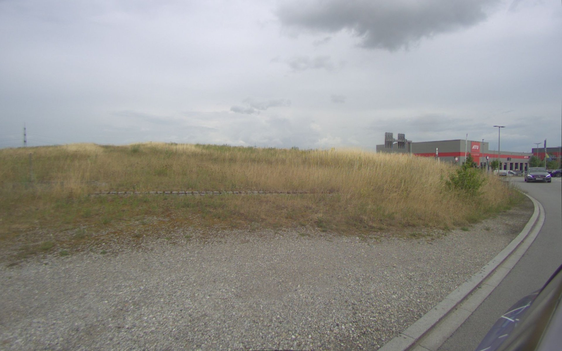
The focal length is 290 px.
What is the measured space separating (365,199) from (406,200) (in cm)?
126

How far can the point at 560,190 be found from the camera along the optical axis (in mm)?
19653

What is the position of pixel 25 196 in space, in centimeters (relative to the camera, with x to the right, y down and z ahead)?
(-529, 49, 610)

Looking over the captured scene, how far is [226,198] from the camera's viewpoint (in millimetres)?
7011

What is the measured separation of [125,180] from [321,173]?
6.67 meters

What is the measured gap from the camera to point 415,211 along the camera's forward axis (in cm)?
791

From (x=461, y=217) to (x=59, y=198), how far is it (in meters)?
10.0

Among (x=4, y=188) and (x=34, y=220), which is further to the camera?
(x=4, y=188)

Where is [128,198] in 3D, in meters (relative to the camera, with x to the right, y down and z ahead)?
(-3.36, 0.58, 6.57)

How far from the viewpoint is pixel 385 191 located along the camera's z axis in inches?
347

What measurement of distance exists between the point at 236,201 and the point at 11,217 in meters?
4.05

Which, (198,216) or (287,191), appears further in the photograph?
(287,191)

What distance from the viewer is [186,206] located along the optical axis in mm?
6194

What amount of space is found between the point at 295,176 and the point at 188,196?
201 inches

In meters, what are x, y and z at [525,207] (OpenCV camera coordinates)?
(9.74, 1.33, 11.41)

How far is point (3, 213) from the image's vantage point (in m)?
5.29

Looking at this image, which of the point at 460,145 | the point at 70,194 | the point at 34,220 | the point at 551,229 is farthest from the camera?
the point at 460,145

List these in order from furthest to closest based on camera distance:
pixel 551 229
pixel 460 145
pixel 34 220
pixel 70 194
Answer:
1. pixel 460 145
2. pixel 551 229
3. pixel 70 194
4. pixel 34 220

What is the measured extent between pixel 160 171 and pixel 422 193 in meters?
9.63

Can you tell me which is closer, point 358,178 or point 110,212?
point 110,212

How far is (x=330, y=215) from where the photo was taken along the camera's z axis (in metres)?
6.68

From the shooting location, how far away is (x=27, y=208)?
5.73 meters

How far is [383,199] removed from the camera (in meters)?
8.61
